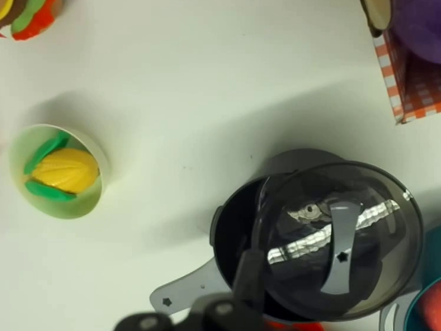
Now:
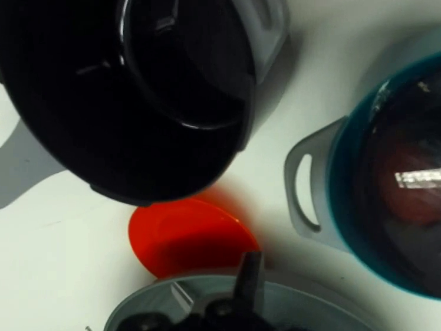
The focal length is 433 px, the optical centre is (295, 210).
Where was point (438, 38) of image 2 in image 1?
out of view
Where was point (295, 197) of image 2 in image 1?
[383, 326]
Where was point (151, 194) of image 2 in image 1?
[290, 317]
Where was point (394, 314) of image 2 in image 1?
out of view
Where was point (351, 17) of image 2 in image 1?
hidden
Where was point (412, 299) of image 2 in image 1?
out of view
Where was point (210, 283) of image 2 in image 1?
out of view
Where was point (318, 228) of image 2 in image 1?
out of view
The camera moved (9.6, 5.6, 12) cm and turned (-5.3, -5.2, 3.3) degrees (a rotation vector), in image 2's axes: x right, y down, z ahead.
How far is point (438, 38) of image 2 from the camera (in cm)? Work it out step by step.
In image 1: out of view, so can't triangulate
Depth ≈ 19.8 cm
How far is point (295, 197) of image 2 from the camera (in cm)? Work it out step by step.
In image 1: (383, 326)
Lens distortion: small
Without the rotation = (383, 326) rotated by (5.3, 5.2, -3.3) degrees = (428, 280)
Parallax in x = 428 − 295 = 133 px
Pixels from centre = 428 − 295 = 133 px
Depth = (focal length × move right − pixels from centre × move ahead) ÷ parallax = (433 × 9.6 − 133 × 12) ÷ 133 = (4156.8 − 1596) ÷ 133 = 2560.8 ÷ 133 = 19.3 cm
